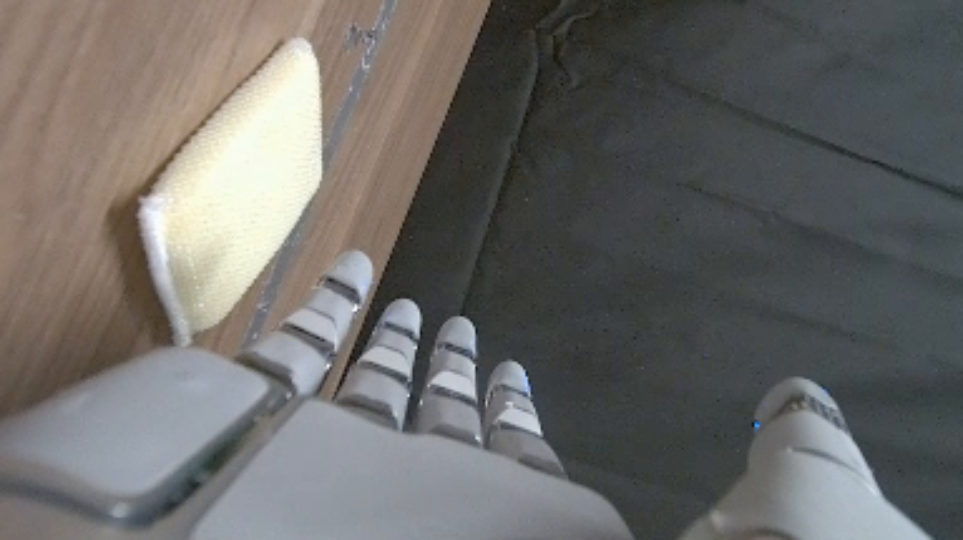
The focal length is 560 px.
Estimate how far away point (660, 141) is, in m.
0.592
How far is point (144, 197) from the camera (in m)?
0.174
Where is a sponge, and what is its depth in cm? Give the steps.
Location: (235, 217)
Opposite edges: (156, 293), (320, 80)
Size in pixels = √((320 − 156)² + (293 − 80)²) = 269 px
Actual size ≈ 10.6 cm
Distance = focal length × actual size / size in pixels = 560 × 10.6 / 269 = 22.1 cm
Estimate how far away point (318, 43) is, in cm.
26.6
